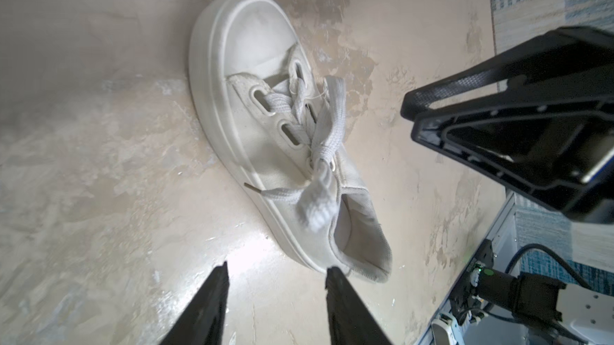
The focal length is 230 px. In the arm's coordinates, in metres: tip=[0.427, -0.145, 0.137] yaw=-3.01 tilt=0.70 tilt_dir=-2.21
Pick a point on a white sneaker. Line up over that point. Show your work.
White sneaker: pixel (273, 124)
Spot straight below the gripper: (201, 213)
Offset right in the image ~ 0.037 m
Offset up in the image ~ 0.068 m
Image right, in the arm's axes = (cos(yaw), sin(yaw)) = (cos(-3.01), sin(-3.01)) = (-0.991, -0.131)
Image up, in the arm's axes = (-sin(yaw), cos(yaw)) = (0.131, -0.991)
Move = offset right * image right + offset up * image up = 0.037 * (-0.991, -0.131) + 0.068 * (0.131, -0.991) = (-0.028, -0.072) m
Goal = tip + move = (0.427, -0.145) + (-0.028, -0.072) = (0.399, -0.217) m
Distance to move = sqrt((-0.028)**2 + (-0.072)**2) = 0.077 m
Lined up before the move (within 0.02 m)? 0.077 >= 0.02, so no
